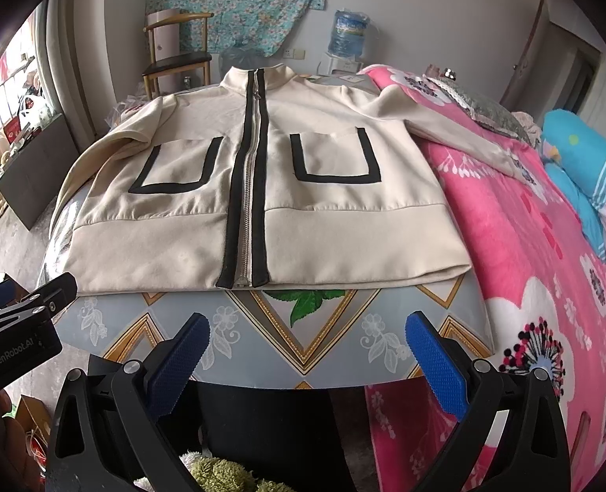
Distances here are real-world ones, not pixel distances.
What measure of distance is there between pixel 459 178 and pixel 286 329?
365 mm

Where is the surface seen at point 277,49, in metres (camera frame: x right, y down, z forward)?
(-0.203, -1.510, 1.404)

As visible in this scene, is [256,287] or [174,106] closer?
[256,287]

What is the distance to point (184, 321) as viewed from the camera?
18.7cm

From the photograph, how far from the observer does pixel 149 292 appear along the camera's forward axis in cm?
19.4

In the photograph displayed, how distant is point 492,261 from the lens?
255 millimetres

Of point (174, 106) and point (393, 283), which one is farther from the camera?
point (174, 106)

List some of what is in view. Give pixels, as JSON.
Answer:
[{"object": "pink flowered blanket", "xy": [539, 266]}]

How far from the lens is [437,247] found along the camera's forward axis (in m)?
0.23

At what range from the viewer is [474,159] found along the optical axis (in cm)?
38.0

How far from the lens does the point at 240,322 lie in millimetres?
196

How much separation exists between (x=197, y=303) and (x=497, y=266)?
1.182ft

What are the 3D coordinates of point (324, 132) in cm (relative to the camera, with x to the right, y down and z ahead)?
(3.6, -18.9, 37.1)

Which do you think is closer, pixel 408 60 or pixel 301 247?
pixel 301 247

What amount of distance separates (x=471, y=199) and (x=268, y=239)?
1.035 ft

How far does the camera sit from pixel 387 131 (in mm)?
364

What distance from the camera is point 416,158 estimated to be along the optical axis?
0.32m

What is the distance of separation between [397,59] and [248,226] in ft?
7.38
